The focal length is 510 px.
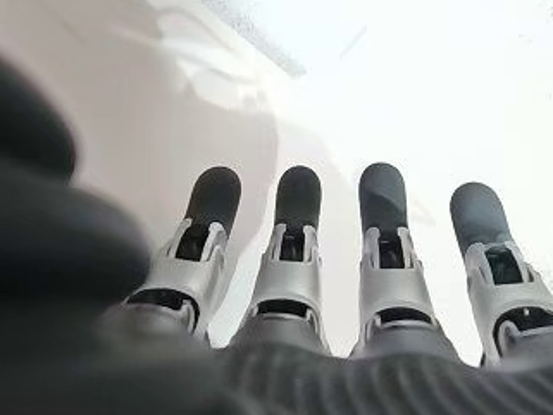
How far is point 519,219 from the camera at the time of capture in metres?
0.66

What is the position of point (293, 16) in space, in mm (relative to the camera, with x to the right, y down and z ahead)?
(19, -214, 566)

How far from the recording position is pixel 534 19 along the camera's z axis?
0.57 meters

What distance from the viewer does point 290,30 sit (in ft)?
1.88

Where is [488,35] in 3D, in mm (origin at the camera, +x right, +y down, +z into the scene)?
(243, -198, 572)

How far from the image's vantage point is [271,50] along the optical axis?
581 millimetres

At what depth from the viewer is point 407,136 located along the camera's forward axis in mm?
618

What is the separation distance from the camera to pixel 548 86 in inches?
23.41

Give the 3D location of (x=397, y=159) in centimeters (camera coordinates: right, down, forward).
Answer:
(15.0, -6.0, 62.8)

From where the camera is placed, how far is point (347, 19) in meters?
0.57

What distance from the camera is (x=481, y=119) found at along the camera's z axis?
610 millimetres

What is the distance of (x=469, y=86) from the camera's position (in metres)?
0.59
